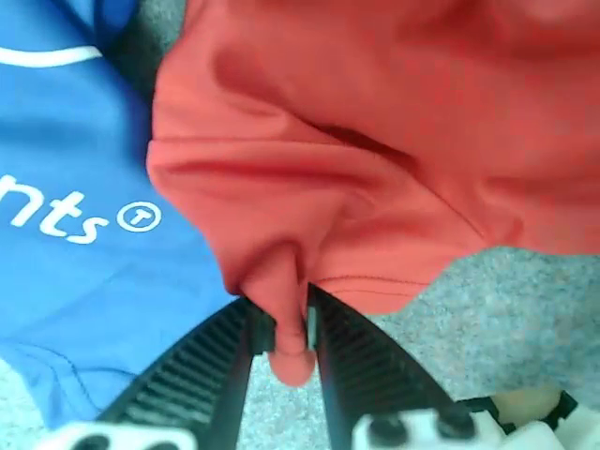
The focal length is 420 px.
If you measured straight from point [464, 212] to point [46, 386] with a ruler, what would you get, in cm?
16.9 centimetres
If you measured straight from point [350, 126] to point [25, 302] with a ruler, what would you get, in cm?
12.4 centimetres
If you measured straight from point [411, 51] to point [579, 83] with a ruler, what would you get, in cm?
5.7 centimetres
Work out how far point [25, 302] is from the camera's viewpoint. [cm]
14.5 centimetres
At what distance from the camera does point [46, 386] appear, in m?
0.163 metres
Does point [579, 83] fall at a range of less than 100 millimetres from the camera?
no
